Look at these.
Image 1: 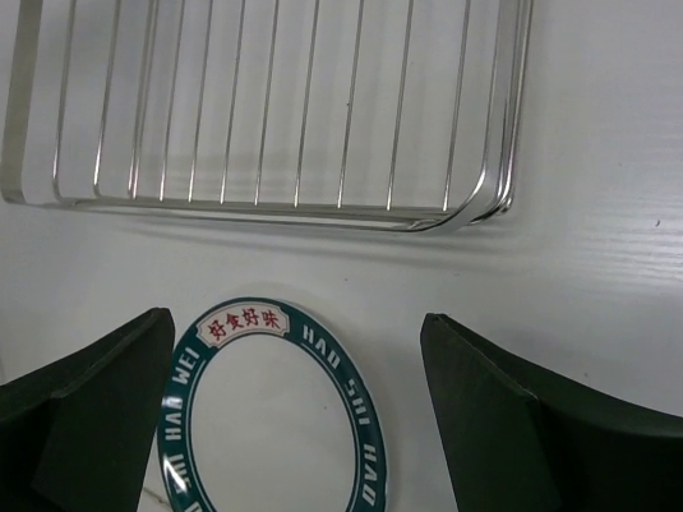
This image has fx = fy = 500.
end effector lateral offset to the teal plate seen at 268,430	Left 1.8 cm
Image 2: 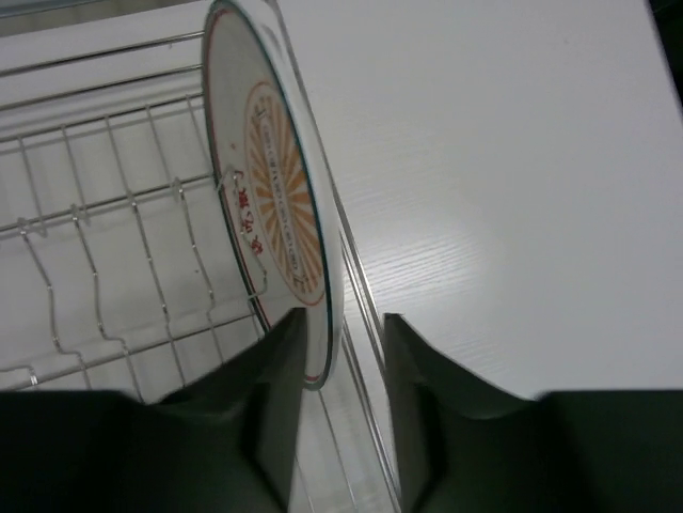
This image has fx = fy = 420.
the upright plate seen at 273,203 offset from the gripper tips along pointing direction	11.0 cm
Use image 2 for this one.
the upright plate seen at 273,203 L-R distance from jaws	Left 4.1 cm
